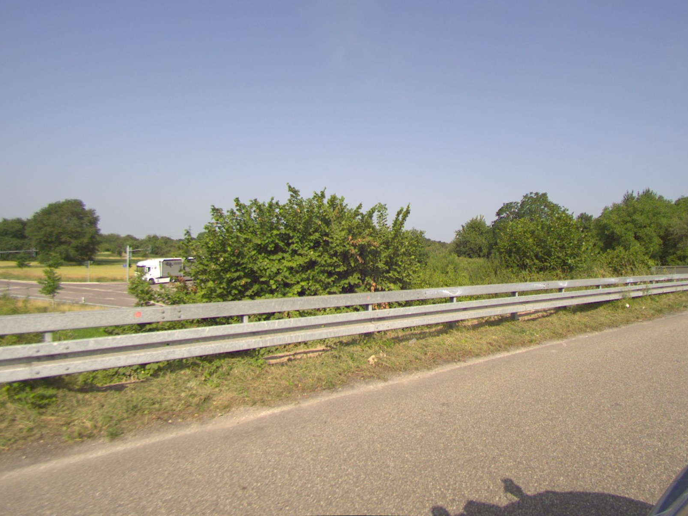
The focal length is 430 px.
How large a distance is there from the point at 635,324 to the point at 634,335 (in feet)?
5.62

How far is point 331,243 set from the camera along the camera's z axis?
9.31 meters

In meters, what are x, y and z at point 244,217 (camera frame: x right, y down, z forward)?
(-2.25, -0.89, 9.74)

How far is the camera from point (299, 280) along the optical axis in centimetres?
973

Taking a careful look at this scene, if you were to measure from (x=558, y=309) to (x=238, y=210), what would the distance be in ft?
25.2

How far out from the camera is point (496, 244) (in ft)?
53.0

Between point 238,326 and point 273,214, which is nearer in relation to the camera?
point 238,326

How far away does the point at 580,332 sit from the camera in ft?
27.3

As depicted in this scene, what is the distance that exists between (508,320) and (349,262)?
11.6ft

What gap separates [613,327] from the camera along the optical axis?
29.0 ft

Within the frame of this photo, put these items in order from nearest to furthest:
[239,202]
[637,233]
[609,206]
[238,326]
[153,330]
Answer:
[153,330]
[238,326]
[239,202]
[637,233]
[609,206]

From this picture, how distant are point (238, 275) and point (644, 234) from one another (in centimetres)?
5770

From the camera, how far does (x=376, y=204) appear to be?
11301 millimetres

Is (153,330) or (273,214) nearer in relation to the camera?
(153,330)

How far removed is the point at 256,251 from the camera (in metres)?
9.13

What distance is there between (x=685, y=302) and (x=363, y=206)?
1032 centimetres

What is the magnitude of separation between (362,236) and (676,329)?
6807 millimetres

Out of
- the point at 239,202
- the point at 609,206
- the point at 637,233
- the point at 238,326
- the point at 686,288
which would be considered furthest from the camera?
the point at 609,206

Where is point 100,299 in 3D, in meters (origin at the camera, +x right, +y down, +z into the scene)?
(-31.06, 5.09, 55.58)

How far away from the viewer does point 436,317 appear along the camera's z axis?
697cm

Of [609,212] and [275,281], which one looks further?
[609,212]

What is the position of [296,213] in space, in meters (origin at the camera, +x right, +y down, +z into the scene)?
(-1.10, -0.98, 9.89)

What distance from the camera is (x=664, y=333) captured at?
8255 mm
